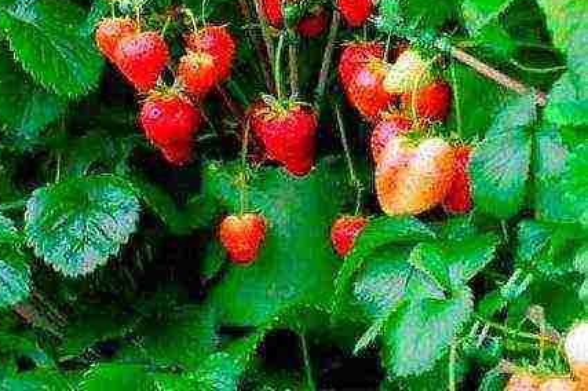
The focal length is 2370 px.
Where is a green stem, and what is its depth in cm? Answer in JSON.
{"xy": [278, 66], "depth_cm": 113.4}
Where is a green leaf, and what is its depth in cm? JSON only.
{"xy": [282, 247], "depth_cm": 115.8}
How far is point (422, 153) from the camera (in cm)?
98.6
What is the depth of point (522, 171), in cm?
97.4
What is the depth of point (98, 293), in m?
1.21
